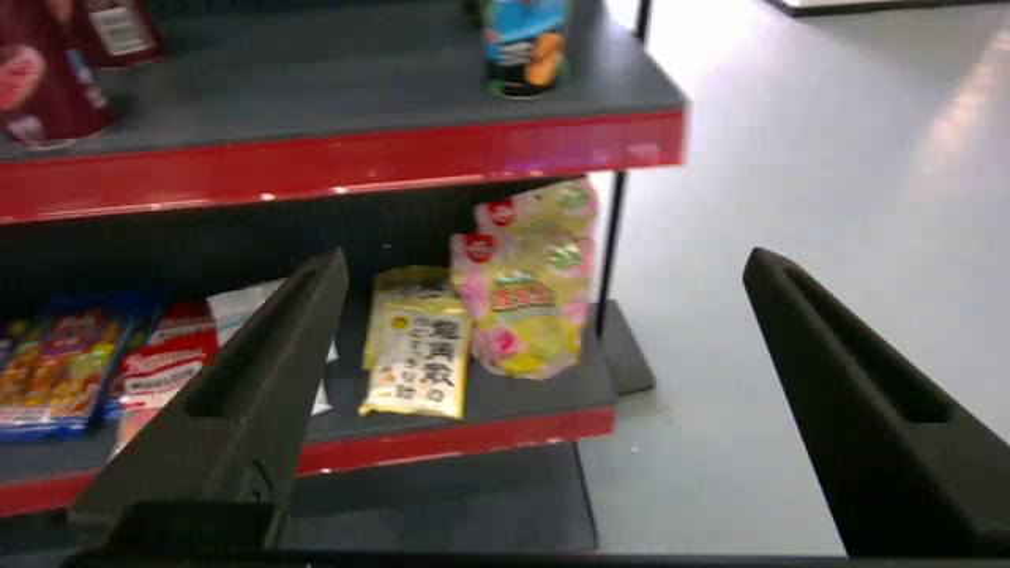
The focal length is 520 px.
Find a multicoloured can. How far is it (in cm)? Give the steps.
Position in the image: (526, 44)
Edges: (483, 48), (564, 48)
Apparent size = 564 − 483 = 81 px
Physical size ≈ 5.8 cm
Distance from the camera = focal length × physical size ÷ apparent size = 520 × 5.8 ÷ 81 = 37.2 cm
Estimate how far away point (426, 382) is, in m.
0.694
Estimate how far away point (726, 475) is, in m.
1.186
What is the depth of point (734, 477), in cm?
118.4
